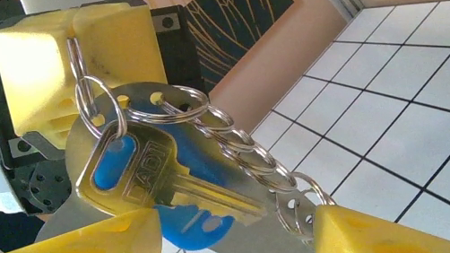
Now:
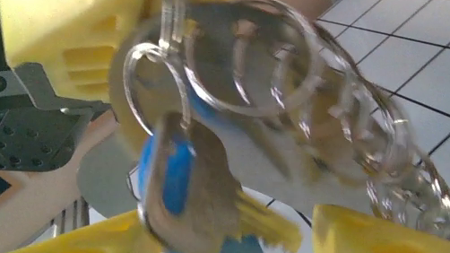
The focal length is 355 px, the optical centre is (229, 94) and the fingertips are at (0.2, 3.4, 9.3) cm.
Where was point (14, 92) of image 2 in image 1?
[34, 151]
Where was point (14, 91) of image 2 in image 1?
[34, 149]
